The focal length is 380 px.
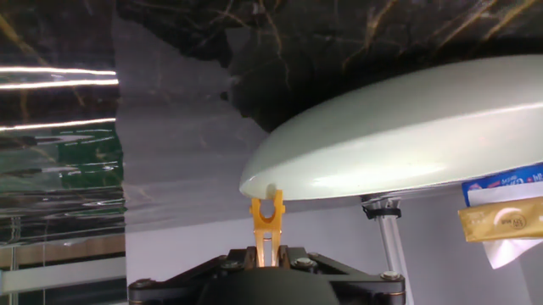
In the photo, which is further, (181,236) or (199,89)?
(181,236)

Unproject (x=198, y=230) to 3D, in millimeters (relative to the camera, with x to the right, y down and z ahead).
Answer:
(-169, 183, 855)

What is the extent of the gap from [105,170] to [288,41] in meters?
0.175

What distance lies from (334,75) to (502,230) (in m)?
0.534

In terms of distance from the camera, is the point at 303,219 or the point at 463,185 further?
the point at 303,219

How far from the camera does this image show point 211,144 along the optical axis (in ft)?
0.725

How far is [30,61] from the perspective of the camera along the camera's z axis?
113 millimetres

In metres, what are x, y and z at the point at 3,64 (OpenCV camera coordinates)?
(-0.079, -0.025, 0.112)

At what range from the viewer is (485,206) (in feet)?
1.893

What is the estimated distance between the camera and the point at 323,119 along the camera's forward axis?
12.8 centimetres

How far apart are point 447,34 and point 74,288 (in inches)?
77.54

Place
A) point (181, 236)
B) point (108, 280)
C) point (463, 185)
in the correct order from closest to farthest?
1. point (463, 185)
2. point (181, 236)
3. point (108, 280)

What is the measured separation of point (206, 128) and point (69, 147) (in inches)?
2.72

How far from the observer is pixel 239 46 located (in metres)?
0.120

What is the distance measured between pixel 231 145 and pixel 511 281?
3.375ft

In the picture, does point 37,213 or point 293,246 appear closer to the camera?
point 37,213

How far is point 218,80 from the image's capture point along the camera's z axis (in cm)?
14.1

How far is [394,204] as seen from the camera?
2.362ft

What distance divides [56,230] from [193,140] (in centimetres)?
41.7

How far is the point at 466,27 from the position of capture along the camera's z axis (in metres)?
0.128

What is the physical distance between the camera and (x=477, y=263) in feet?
3.158

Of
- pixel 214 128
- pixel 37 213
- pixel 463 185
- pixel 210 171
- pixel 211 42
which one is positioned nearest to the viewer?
pixel 211 42

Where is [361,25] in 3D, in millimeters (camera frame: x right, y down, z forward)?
(27, -38, 118)
